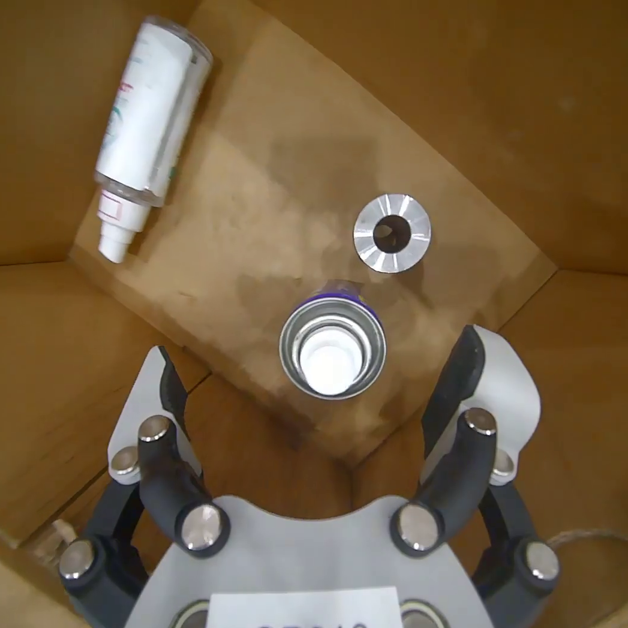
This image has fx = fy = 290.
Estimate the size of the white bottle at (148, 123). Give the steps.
Physical size ≈ 14.0 cm
Edge pixels: (102, 254), (182, 28)
Apparent size = √((182 − 102)² + (254 − 28)²) = 240 px
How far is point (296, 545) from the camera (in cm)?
5.5
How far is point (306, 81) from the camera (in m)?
0.17
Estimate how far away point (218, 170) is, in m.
0.19
